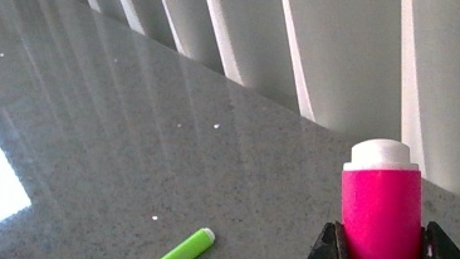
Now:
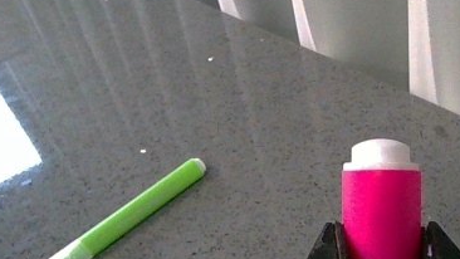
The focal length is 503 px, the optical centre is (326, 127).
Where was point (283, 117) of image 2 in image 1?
[285, 188]
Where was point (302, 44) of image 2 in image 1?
[302, 114]
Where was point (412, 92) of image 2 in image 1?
hidden
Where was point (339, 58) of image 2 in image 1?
[337, 129]
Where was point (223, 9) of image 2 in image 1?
[227, 75]
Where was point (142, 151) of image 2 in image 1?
[154, 218]
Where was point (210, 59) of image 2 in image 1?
[216, 126]
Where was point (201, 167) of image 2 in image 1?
[211, 237]
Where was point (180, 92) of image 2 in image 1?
[188, 159]
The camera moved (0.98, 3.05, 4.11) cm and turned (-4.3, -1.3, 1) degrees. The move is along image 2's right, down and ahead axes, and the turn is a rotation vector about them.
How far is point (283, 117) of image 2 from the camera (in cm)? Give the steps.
Match in image 1: (285, 188)
Lens distortion: small
Without the rotation = (285, 188) rotated by (4.3, 1.3, -1) degrees = (297, 151)
Parallax in y = 151 - 117 = 34 px
Pixels from centre = 151 - 127 = 24 px
Depth = (focal length · move down - pixels from centre · move ahead) / parallax = (503 · 3.05 - 24 · 4.11) / 34 = (1534.15 - 98.64) / 34 = 1435.51 / 34 = 42.2 cm
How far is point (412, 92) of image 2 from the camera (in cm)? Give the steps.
Match in image 1: hidden, so can't triangulate
Estimated depth ≈ 44.9 cm
